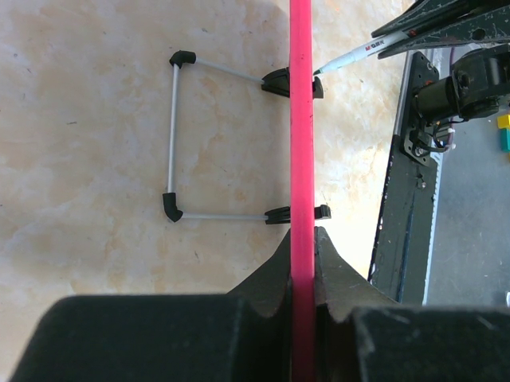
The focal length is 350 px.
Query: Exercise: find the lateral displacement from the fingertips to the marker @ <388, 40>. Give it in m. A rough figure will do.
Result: right 0.06 m
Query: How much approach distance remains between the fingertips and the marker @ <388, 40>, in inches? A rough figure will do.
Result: about 7 in
